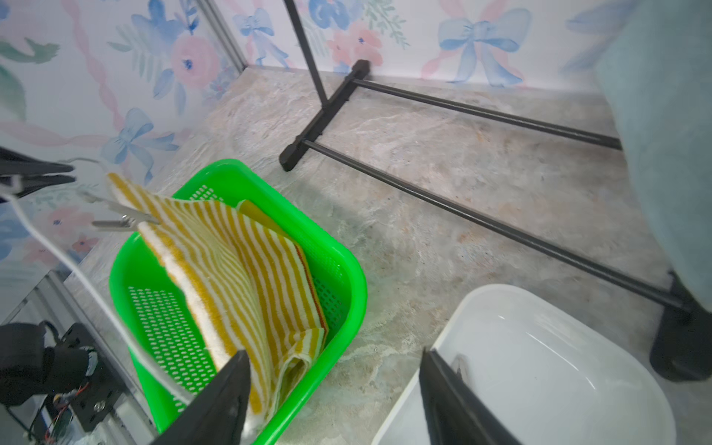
[request] Is the spot at (479, 77) nearer the camera than the spot at (430, 383) is? Return a boolean.
[reply] false
[request] Where along the depth axis is the spot at (537, 106), counting from the camera in m? Number only.
[reply] 0.436
[request] What's the z-distance of the spot at (619, 306) from the camera in m? Number only.
[reply] 0.282
